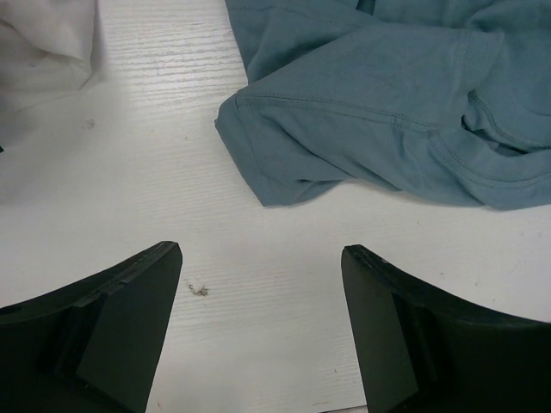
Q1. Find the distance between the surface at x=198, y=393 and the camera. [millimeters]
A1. I'd estimate 307 millimeters.

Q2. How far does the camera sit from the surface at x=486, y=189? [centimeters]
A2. That's 26.9 centimeters.

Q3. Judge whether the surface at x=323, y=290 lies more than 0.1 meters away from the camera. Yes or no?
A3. Yes

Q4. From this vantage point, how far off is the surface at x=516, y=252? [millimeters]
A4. 303 millimeters from the camera.

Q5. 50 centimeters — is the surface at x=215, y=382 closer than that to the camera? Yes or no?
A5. Yes

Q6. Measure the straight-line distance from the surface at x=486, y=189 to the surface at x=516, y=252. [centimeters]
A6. The distance is about 8.2 centimeters.

